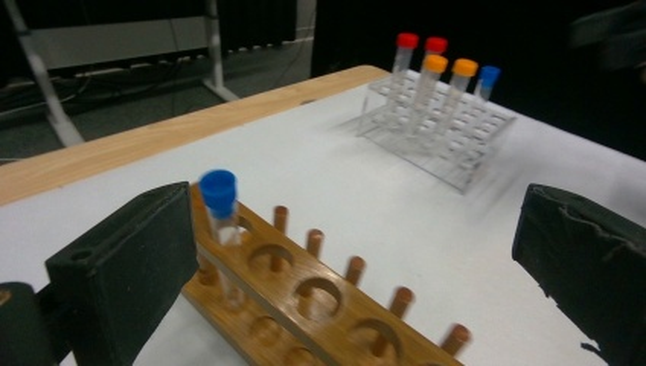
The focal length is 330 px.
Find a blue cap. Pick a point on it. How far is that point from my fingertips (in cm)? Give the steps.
Where the fingertips would meet: pixel (351, 205), depth: about 11.4 cm
Blue cap: pixel (218, 192), depth: about 14.4 cm
Forward = object depth - fingertip depth = 14.4 - 11.4 = 3.0 cm
Right of the fingertips: about -5.5 cm
Down from the fingertips: about -0.3 cm
Total distance = sqrt(forward^2 + right^2 + down^2) = sqrt(3.0^2 + (-5.5)^2 + (-0.3)^2) = 6.3 cm
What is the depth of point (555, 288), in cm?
7.5
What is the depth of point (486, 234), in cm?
32.1
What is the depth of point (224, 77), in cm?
202.8
